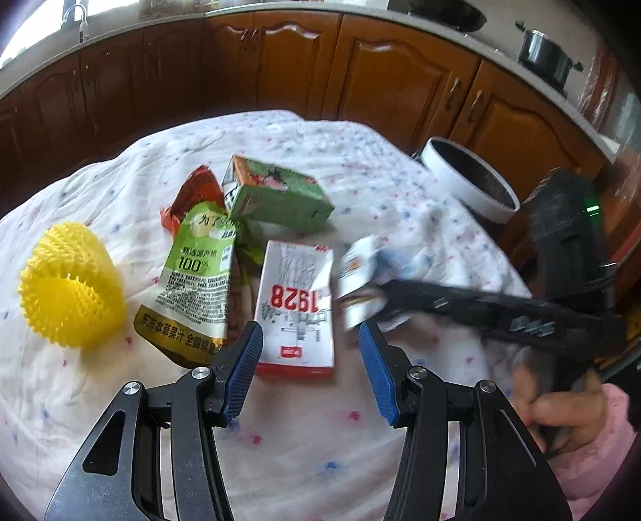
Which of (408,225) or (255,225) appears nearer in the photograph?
(255,225)

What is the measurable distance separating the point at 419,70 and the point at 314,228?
66.7cm

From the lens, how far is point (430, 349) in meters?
0.166

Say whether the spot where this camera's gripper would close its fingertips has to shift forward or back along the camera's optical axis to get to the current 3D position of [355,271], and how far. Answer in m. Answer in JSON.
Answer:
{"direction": "forward", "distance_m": 0.025}

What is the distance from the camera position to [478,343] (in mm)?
168

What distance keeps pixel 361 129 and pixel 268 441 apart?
1.455ft

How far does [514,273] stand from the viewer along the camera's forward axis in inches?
9.23

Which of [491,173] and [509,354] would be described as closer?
[509,354]

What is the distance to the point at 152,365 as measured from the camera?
130mm

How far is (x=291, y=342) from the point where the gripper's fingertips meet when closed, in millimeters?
13

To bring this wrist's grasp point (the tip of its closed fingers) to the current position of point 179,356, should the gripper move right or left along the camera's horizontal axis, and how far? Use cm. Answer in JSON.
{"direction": "left", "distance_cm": 6.6}

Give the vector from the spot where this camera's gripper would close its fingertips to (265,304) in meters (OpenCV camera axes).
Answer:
(-0.025, -0.011, 0.012)

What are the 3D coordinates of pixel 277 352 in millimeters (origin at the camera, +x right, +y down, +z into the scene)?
(-17, 47, 126)

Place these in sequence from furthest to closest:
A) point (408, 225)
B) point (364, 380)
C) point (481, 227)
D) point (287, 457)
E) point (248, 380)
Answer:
point (481, 227), point (408, 225), point (364, 380), point (287, 457), point (248, 380)

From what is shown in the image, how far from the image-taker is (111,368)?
0.392 feet

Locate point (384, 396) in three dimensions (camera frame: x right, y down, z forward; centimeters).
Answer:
(2.7, 4.6, 7.5)

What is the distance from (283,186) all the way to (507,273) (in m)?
0.272

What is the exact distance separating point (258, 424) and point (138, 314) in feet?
0.303

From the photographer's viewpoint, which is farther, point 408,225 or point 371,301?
point 408,225

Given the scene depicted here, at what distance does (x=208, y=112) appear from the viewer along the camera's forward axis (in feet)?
4.074

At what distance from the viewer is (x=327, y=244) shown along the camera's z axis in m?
0.214

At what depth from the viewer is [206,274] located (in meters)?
0.141

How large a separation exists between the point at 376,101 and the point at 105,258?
81.7cm

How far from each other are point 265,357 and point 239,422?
49mm

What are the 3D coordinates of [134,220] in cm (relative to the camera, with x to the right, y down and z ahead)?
(-17.0, -4.2, 19.5)

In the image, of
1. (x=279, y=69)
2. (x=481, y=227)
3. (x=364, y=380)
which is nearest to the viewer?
(x=364, y=380)

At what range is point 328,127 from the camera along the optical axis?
361mm
